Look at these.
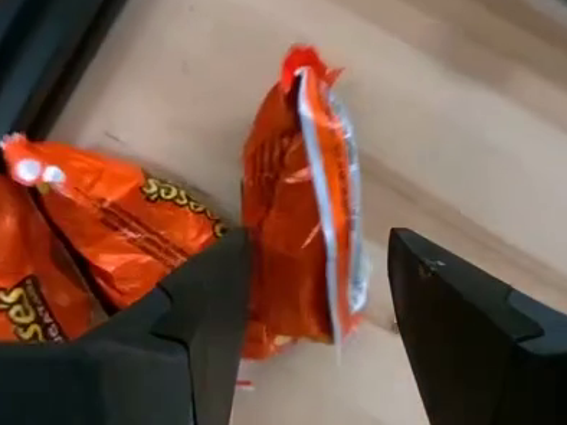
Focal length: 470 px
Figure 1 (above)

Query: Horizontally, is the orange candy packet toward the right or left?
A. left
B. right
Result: A.
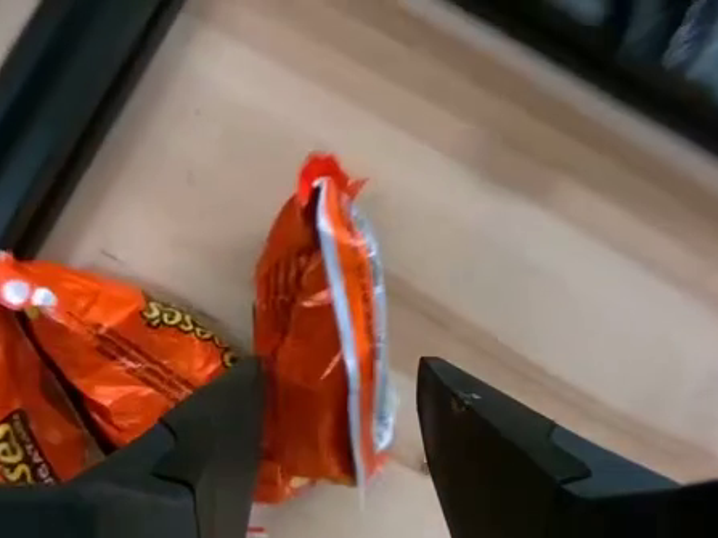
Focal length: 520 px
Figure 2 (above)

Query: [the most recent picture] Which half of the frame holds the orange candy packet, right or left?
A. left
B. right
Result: A.
